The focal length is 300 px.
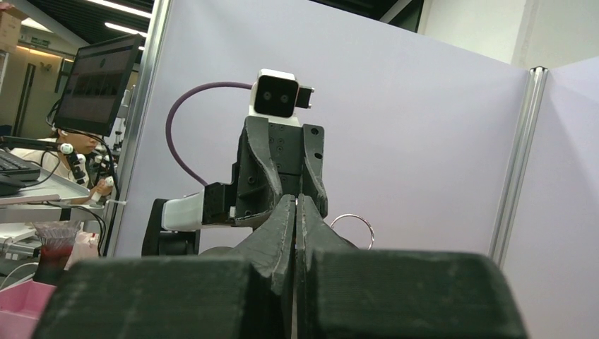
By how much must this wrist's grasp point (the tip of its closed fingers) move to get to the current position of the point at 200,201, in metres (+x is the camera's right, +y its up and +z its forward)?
(-0.134, -0.032, 0.295)

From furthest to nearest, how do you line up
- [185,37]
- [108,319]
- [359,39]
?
[359,39] → [185,37] → [108,319]

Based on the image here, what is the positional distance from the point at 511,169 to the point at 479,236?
0.21m

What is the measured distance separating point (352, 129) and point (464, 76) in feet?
1.17

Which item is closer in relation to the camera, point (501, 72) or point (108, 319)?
point (108, 319)

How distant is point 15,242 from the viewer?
104.4 cm

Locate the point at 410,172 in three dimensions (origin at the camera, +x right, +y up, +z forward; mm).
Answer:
(311, -13, 829)

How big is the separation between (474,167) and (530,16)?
29.73 inches

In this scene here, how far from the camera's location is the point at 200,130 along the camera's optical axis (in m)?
0.73

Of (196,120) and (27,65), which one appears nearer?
(196,120)

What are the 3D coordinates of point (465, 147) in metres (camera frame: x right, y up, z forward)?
(0.477, 0.058, 0.849)

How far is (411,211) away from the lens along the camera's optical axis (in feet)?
2.74

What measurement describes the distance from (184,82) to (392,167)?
57.5 centimetres

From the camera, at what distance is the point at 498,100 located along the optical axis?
857 millimetres

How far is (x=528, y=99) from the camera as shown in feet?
2.82

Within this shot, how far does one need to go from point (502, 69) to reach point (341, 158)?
53.7cm

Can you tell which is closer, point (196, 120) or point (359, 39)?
point (196, 120)

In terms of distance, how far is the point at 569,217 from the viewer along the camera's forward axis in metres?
0.71

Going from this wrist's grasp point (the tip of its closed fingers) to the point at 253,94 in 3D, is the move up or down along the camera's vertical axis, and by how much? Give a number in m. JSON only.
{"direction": "up", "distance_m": 0.093}

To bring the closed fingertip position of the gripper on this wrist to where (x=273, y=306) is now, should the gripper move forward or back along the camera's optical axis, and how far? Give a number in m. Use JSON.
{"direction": "back", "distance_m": 0.096}

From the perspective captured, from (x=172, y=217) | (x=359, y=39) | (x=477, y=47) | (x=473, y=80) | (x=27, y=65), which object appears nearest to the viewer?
(x=172, y=217)

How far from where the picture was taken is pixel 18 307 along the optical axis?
729 mm

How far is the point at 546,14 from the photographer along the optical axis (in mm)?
1152

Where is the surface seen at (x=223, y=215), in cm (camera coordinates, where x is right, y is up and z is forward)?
(-9.1, -5.9, 38.0)

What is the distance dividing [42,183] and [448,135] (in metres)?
0.92

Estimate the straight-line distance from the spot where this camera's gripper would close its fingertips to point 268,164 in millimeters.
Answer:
89

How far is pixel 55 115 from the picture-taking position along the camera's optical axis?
28.31 inches
